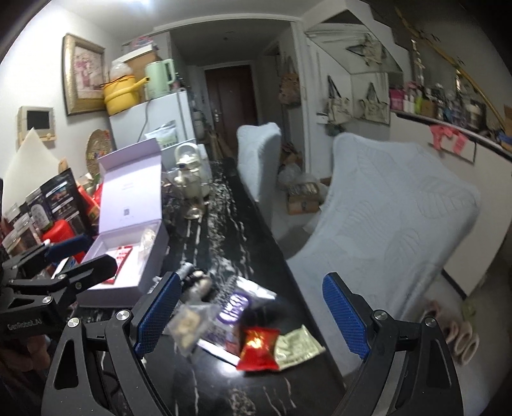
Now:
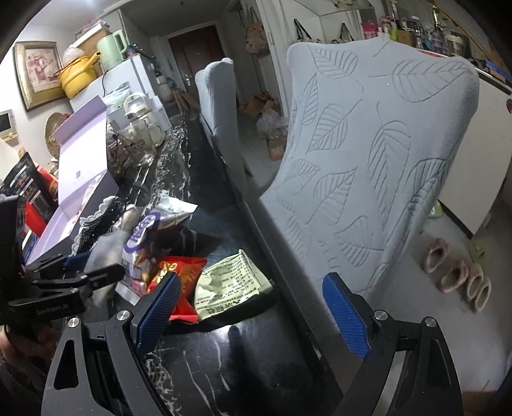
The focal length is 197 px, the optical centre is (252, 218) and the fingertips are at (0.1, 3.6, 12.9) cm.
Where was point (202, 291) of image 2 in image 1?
[279, 350]
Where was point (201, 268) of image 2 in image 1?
[278, 335]
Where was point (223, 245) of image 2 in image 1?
[287, 319]
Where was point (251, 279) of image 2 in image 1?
[312, 344]
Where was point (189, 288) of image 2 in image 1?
[270, 347]
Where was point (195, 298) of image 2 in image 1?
[274, 354]
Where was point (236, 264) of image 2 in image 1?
[302, 335]
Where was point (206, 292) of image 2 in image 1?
[283, 351]
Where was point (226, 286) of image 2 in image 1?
[295, 348]
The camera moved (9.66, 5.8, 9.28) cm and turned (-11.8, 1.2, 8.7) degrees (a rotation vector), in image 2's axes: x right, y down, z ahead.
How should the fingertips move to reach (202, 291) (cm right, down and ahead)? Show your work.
In image 1: (279, 350)
Lens distortion: too large to triangulate
Depth ≈ 15.1 cm
Right of the camera ≈ -4.1 cm
Down from the camera ≈ 6.0 cm
From the fingertips = (right, down, depth) - fingertips = (-4.1, 6.0, 15.1) - (0.1, 3.6, 12.9) = (-4.2, 2.4, 2.2) cm
If I closed now, would that point be between the fingertips? no
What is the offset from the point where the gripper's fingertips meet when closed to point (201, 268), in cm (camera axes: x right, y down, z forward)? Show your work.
In image 1: (278, 335)
Lens distortion: too large to triangulate
Depth ≈ 17.2 cm
Right of the camera ≈ -4.7 cm
Down from the camera ≈ 4.6 cm
From the fingertips = (right, down, depth) - fingertips = (-4.7, 4.6, 17.2) - (0.1, 3.6, 12.9) = (-4.8, 1.0, 4.3) cm
If I closed now, would that point be between the fingertips? no
